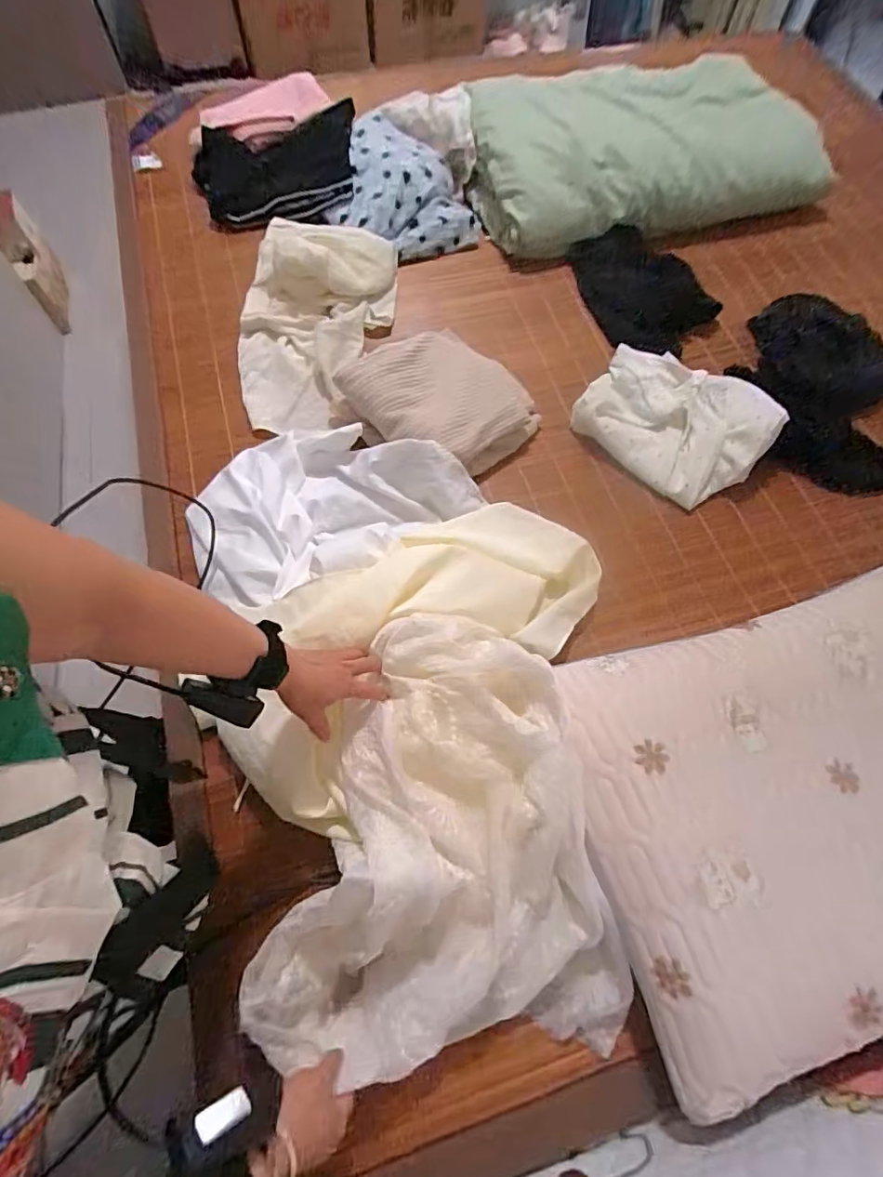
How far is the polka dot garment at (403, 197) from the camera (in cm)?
99.6
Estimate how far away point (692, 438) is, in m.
0.790
